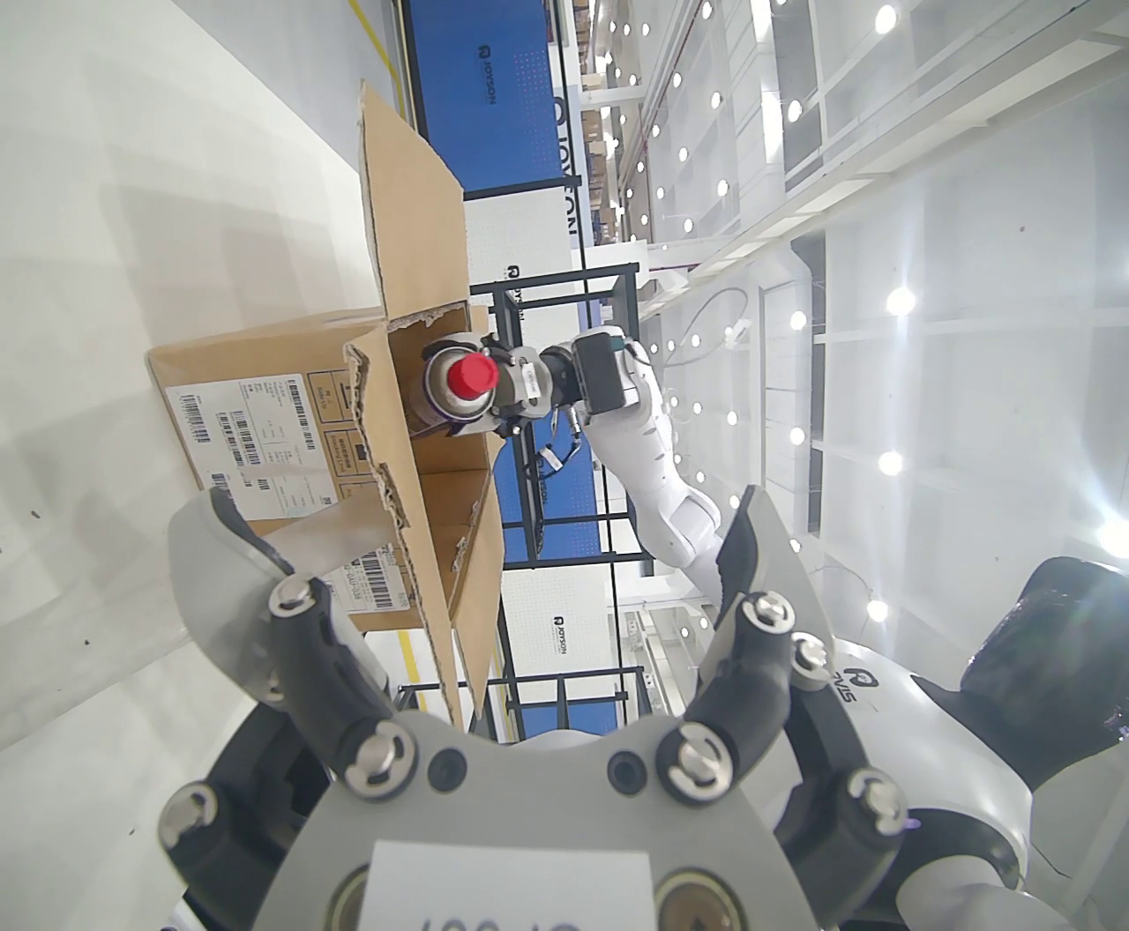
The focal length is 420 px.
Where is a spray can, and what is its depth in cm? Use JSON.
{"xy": [456, 386], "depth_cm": 34.8}
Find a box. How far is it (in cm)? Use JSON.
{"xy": [287, 415], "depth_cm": 26.5}
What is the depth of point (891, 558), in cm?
414.9
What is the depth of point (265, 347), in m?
0.247
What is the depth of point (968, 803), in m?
0.341
